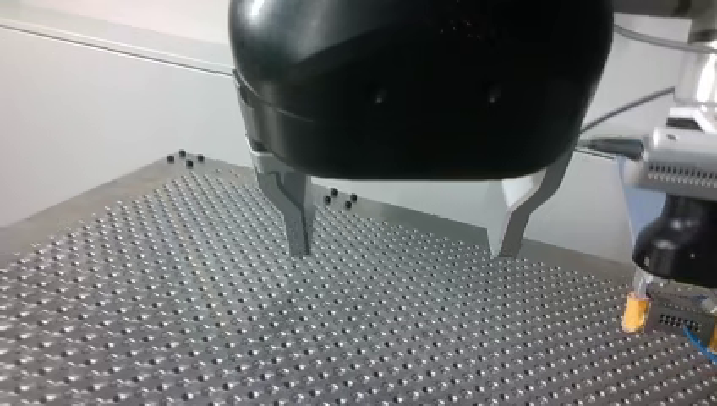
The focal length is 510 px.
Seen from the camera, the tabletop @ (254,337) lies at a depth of 16.9 in.
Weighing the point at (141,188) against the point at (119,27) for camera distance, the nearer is the point at (141,188).
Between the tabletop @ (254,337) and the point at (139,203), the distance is 10.9 in.
